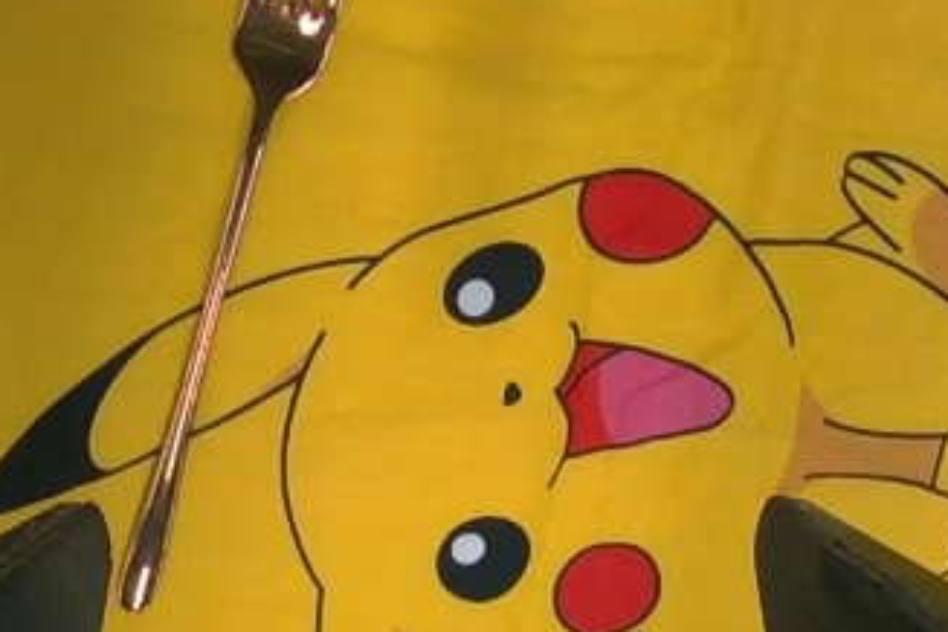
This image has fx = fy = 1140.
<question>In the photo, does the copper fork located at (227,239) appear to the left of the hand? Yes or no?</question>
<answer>Yes</answer>
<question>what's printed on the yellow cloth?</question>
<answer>Pikachu cartoon</answer>
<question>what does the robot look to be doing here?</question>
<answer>probably picking up a fork</answer>
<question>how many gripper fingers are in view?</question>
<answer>two</answer>
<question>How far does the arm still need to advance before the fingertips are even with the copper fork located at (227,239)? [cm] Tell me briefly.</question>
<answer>14.2cm along the approach axis.</answer>
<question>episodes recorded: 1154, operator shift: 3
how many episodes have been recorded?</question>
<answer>1154 episodes</answer>
